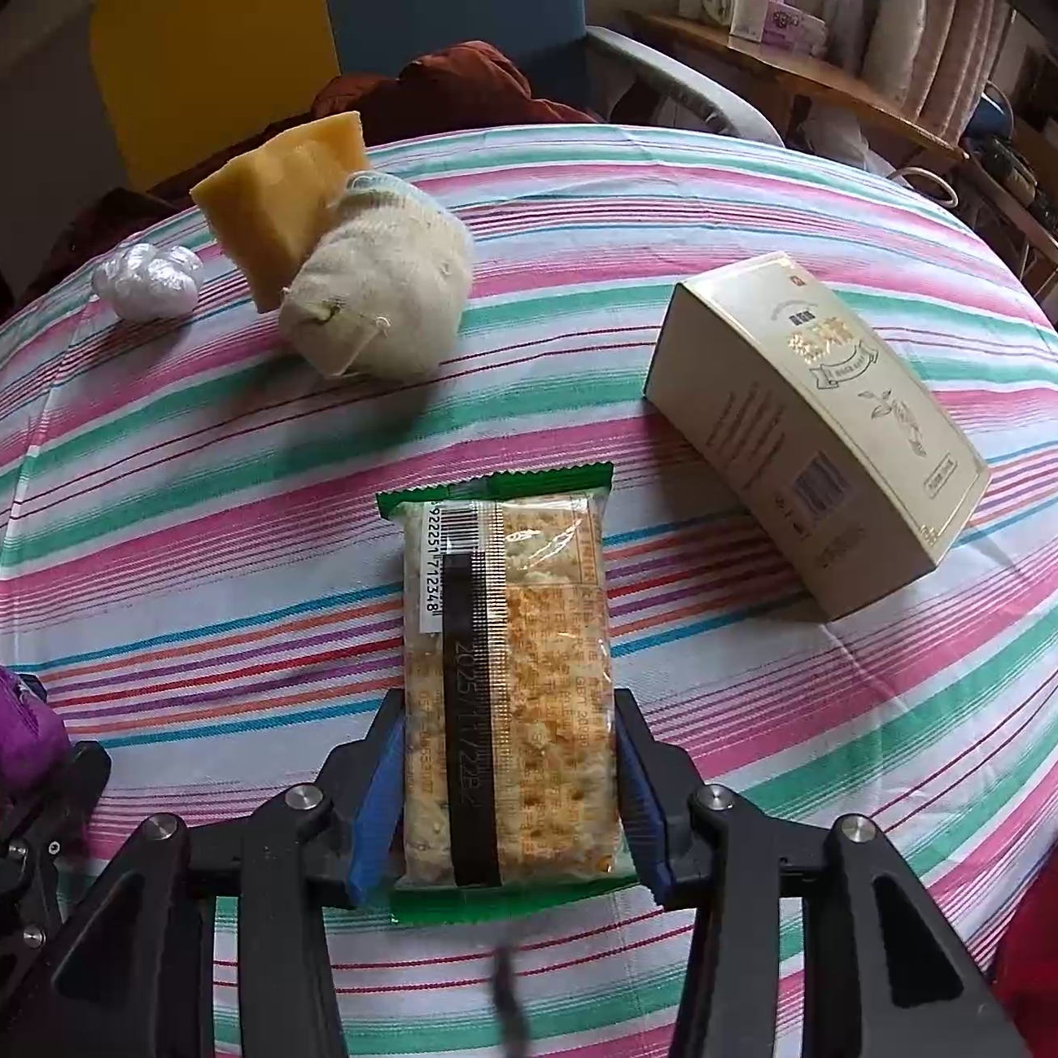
<question>Tell me how wide the cracker packet is. Answer in inches. Number only.</question>
<answer>1.8</answer>
<question>checking depth order, the striped tablecloth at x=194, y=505 or the cracker packet nearer the camera?</question>
<answer>cracker packet</answer>
